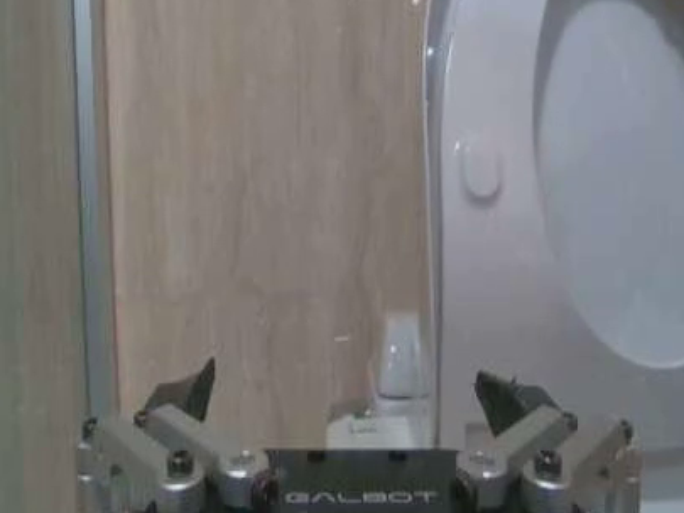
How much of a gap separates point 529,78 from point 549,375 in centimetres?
18.8

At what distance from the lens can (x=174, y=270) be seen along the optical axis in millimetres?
783

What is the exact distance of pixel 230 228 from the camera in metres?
0.786

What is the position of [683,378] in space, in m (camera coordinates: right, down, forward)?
(0.272, 0.073, 0.448)

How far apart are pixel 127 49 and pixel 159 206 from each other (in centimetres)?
17.8

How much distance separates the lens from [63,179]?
731mm

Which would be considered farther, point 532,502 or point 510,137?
point 510,137

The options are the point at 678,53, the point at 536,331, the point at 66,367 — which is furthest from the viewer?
the point at 66,367

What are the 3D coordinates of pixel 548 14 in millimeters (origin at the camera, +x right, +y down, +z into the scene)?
(199, -177, 528)

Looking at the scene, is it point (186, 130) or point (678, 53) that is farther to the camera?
point (186, 130)

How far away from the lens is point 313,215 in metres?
0.793

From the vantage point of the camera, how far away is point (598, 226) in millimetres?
527

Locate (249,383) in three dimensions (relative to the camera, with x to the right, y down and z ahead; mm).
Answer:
(-135, 136, 787)

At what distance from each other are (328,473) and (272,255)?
2.195 ft

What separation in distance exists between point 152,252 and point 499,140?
1.724ft

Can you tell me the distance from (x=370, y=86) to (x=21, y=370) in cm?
54.2

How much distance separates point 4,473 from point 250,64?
50.5 cm

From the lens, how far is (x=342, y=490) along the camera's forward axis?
12.3cm

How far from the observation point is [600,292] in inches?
20.58

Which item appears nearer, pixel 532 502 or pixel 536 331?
pixel 532 502

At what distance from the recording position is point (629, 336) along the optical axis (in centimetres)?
51.6

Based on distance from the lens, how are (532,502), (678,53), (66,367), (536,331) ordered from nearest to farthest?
(532,502)
(536,331)
(678,53)
(66,367)

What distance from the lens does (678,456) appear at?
472 mm
